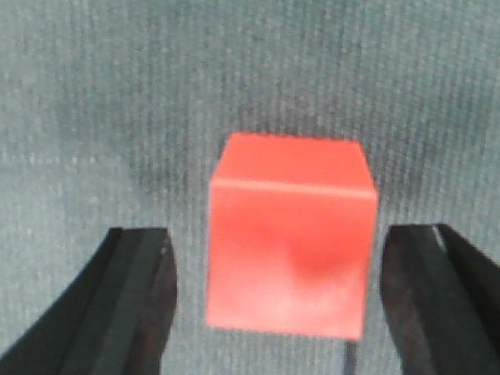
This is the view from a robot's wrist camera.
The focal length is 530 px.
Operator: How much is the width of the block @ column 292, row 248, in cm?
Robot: 3.2 cm
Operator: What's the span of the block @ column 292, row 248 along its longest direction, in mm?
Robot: 45 mm
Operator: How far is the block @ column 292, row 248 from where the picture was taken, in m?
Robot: 0.105 m
